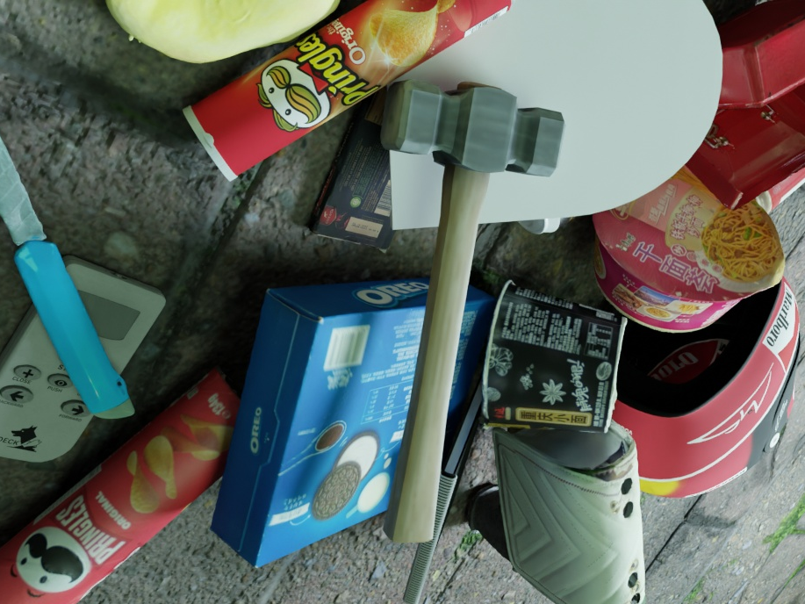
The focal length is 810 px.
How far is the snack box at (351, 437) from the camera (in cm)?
64.7
